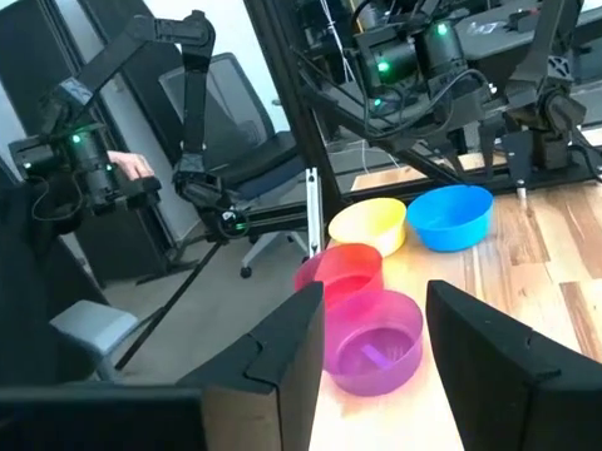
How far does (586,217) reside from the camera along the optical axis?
500 mm

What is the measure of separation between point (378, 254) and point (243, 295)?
6.352 feet

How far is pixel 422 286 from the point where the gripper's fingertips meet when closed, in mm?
428

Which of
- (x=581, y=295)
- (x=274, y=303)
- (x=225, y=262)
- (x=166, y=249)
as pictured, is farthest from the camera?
(x=166, y=249)

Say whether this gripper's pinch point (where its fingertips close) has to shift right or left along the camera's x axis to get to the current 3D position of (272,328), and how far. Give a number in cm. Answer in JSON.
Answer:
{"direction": "left", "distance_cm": 2.7}

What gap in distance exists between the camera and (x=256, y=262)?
2656 millimetres

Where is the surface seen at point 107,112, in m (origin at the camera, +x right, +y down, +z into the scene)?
(-1.117, -0.659, 2.483)

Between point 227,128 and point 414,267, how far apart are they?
84.14 inches

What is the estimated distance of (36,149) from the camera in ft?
2.226

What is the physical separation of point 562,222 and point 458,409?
1.754 ft

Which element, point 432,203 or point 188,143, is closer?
point 432,203

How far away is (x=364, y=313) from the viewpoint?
1.554 feet

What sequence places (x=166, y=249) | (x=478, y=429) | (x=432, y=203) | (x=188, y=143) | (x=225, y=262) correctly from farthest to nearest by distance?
(x=166, y=249)
(x=225, y=262)
(x=188, y=143)
(x=432, y=203)
(x=478, y=429)

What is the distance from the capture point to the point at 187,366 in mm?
2012

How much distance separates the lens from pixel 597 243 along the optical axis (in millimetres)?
454

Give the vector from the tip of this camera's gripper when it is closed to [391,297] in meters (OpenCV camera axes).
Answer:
(0.082, 0.062, 0.346)

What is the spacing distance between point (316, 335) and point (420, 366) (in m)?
0.358

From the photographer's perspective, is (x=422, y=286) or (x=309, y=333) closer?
(x=309, y=333)

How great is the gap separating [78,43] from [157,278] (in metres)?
1.545

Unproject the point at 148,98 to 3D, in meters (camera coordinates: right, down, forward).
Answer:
(-0.913, -0.770, 2.566)

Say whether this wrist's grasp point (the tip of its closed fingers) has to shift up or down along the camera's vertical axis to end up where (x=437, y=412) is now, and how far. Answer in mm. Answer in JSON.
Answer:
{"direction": "down", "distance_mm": 150}

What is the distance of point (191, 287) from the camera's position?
2708 mm

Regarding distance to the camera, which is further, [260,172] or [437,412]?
[260,172]

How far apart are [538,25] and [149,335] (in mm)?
2382

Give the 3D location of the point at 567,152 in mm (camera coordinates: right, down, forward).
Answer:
(398, -110, 570)

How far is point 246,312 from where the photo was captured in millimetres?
2219

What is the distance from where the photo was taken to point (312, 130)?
0.671 m
